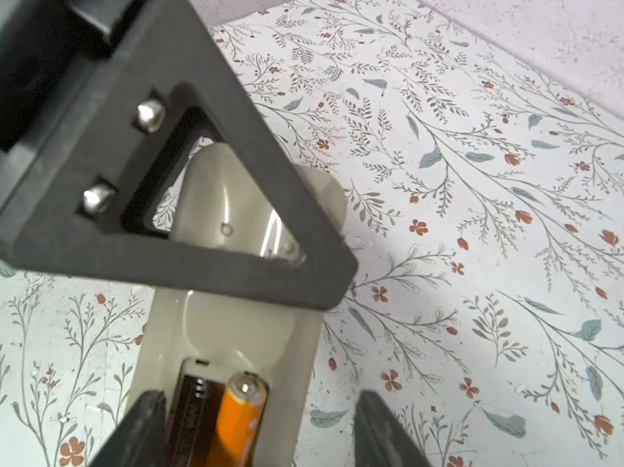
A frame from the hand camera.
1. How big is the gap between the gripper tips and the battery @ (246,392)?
Distance is 0.5 cm.
